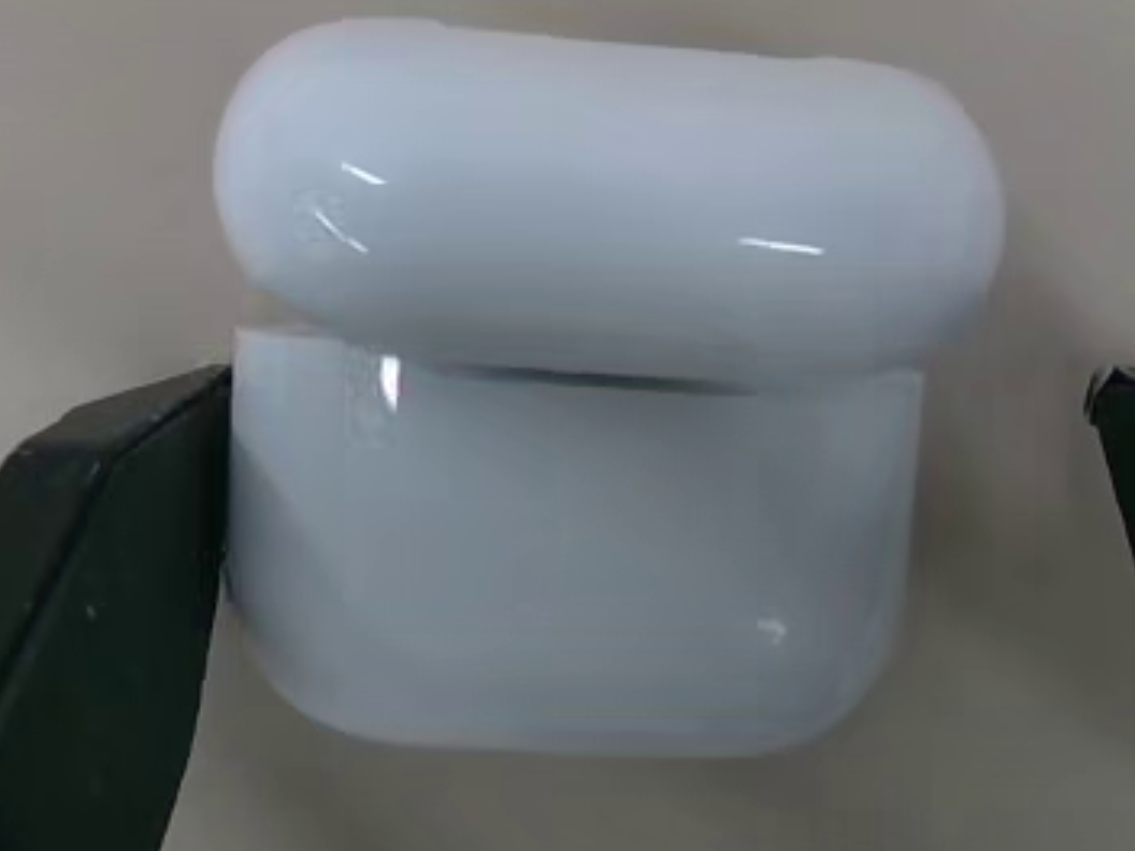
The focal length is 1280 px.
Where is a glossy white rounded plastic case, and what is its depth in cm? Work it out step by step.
Pixel: (601, 430)
Edge pixels: (554, 752), (622, 46)
Size in pixels = sqrt((622 - 554)^2 + (752 - 46)^2) = 709 px
Real size ≈ 4.8 cm
Depth = focal length * real size / size in pixels = 1280 * 4.8 / 709 = 8.7 cm
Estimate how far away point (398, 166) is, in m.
0.074
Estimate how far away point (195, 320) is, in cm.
9.6
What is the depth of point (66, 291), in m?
0.096
